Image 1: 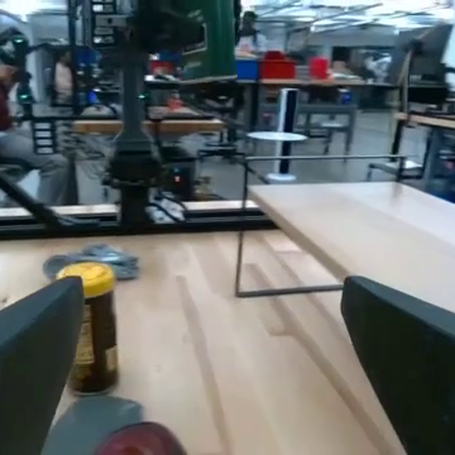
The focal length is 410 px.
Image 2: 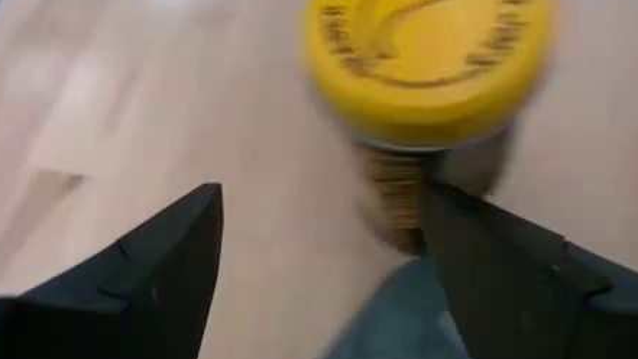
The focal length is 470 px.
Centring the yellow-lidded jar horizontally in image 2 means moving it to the left.
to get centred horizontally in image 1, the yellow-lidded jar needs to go right.
